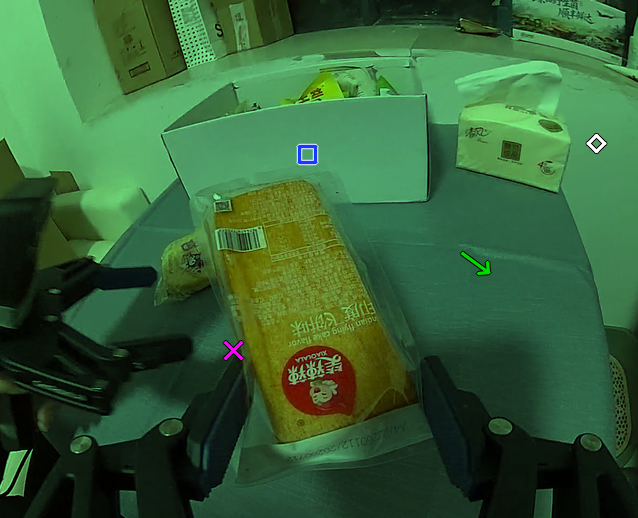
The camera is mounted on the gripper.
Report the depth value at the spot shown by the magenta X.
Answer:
24.2 cm
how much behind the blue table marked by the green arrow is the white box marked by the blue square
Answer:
6.5 cm
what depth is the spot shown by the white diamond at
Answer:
36.7 cm
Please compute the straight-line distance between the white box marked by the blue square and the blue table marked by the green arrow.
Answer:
20.2 cm
